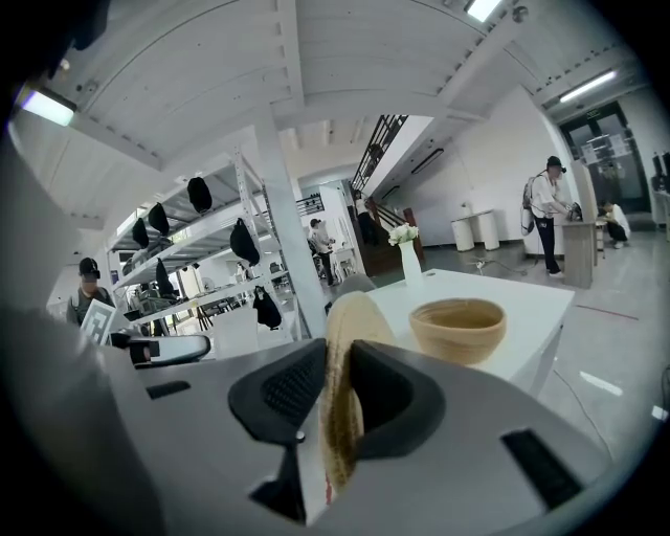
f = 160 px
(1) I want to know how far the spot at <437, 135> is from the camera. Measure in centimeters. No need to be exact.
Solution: 235 centimeters
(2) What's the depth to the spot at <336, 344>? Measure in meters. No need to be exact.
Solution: 0.10 meters
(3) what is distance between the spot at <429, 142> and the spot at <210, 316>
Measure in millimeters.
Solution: 5461 millimeters
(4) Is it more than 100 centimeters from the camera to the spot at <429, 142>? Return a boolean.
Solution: true
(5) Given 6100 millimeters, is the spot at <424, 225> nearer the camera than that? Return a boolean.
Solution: true
